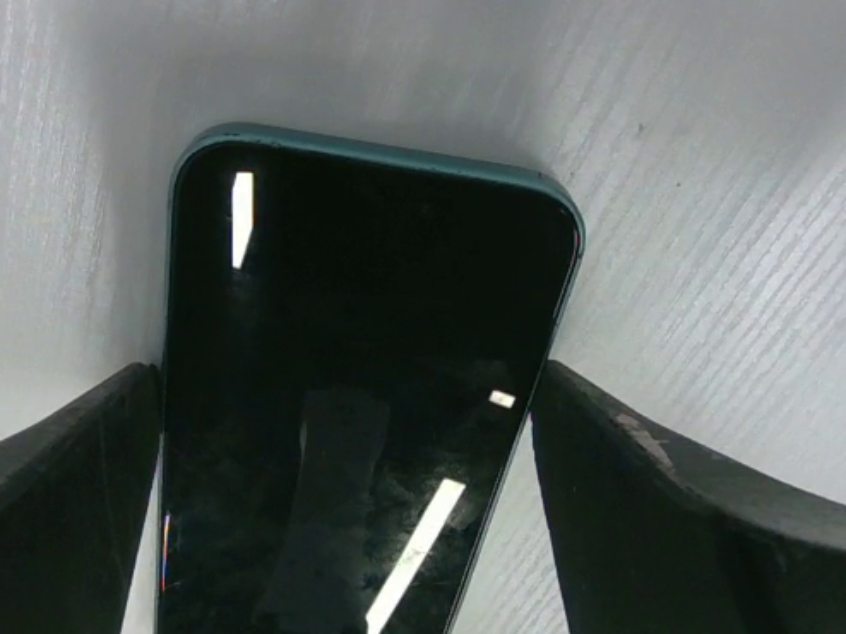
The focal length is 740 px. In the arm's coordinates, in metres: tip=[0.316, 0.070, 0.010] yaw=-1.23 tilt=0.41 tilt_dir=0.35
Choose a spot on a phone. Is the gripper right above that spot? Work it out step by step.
Phone: at (375, 263)
Where the gripper would land: (344, 375)
Offset right in the picture ~ 0.006 m
Offset up in the picture ~ 0.029 m
Picture right, in the arm's axes = (cos(yaw), sin(yaw)) = (cos(-1.23), sin(-1.23)) = (0.334, -0.942)
Picture up, in the arm's axes = (-sin(yaw), cos(yaw)) = (0.942, 0.334)
Move = offset right * picture right + offset up * picture up = 0.006 * (0.334, -0.942) + 0.029 * (0.942, 0.334) = (0.029, 0.004) m
Target = tip + move = (0.316, 0.070) + (0.029, 0.004) = (0.345, 0.074) m
Distance to move = sqrt(0.029**2 + 0.004**2) = 0.029 m
Lined up (within 0.02 m)? 0.029 >= 0.02, so no
